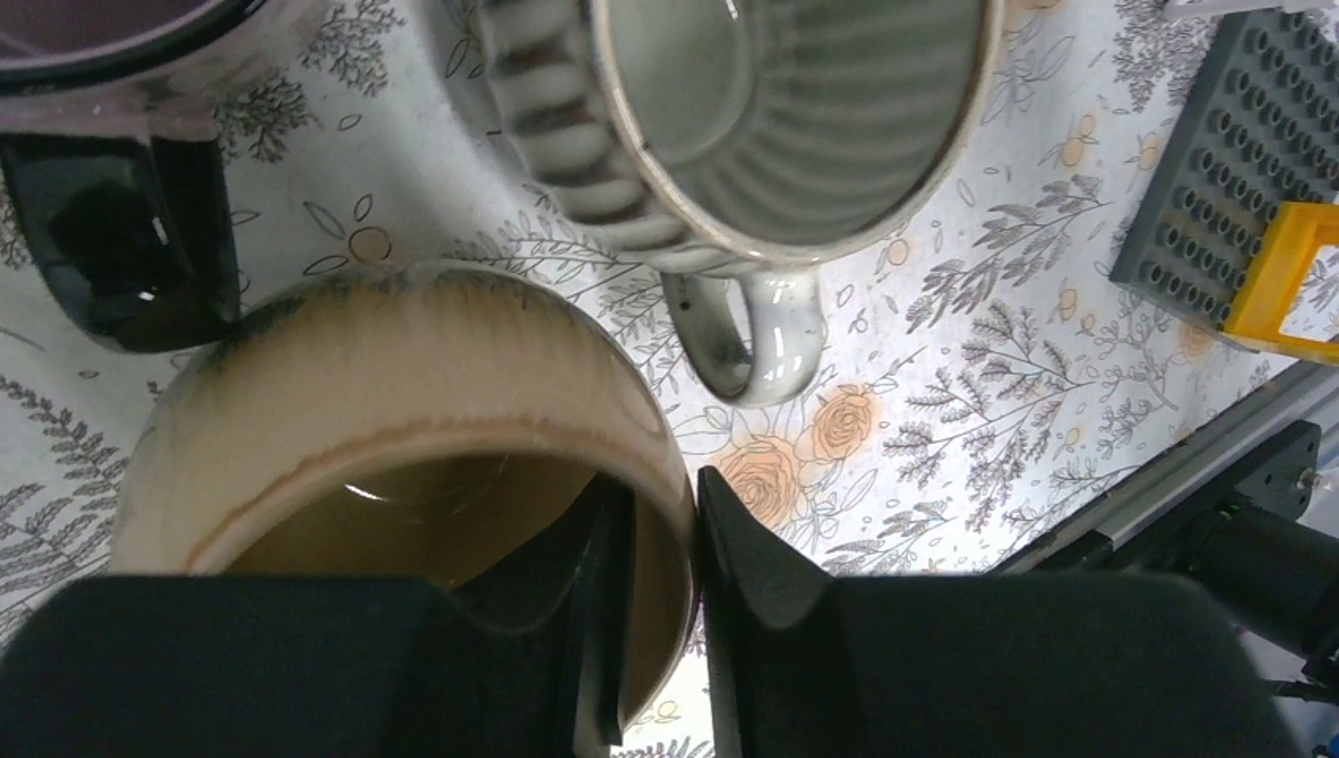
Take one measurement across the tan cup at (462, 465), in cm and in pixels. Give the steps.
Physical span ~ 8.2 cm
Edges: (172, 384), (692, 529)
Apparent span = sqrt((692 - 172)**2 + (529 - 384)**2) = 540 px
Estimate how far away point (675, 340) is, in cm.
21.1
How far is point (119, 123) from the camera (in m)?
0.08
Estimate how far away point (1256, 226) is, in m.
0.31
